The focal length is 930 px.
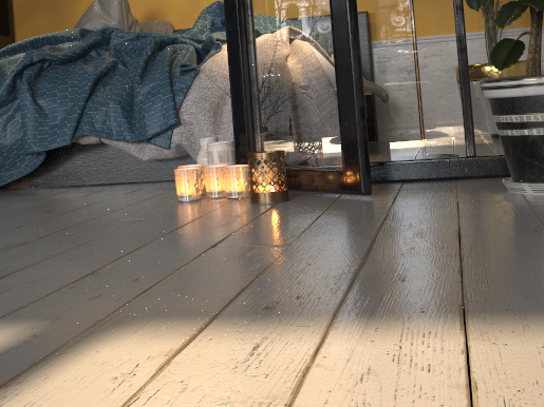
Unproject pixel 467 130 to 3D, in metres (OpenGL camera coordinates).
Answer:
(0.59, 0.23, -2.90)

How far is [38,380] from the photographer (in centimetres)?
101

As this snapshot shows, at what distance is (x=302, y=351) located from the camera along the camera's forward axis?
1.07 meters

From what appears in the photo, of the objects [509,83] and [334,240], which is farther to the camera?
[509,83]

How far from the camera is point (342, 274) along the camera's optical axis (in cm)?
150

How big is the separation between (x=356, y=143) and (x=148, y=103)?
45.6 inches

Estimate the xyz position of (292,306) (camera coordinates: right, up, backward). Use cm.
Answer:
(3, -14, -129)

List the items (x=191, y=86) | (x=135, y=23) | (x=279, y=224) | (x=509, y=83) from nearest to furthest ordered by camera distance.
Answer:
(x=279, y=224) < (x=509, y=83) < (x=191, y=86) < (x=135, y=23)

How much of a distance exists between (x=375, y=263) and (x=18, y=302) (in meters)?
0.58

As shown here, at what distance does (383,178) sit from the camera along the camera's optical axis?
296 cm

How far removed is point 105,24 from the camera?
4.86m

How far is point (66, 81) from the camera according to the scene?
3.61m

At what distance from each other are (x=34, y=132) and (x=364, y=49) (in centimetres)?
136

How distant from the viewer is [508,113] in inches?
94.6

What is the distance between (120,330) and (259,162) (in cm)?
179

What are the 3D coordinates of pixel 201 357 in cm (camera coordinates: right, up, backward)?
(-8, -17, -106)

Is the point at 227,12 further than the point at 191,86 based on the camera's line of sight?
No

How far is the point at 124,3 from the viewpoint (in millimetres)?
4912

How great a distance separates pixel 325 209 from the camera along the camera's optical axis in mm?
2389

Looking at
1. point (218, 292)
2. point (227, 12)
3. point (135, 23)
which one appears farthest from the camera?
point (135, 23)

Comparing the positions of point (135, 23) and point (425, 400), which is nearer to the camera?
point (425, 400)

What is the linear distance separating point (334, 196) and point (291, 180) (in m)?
0.19

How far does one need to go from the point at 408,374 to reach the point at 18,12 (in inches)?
215
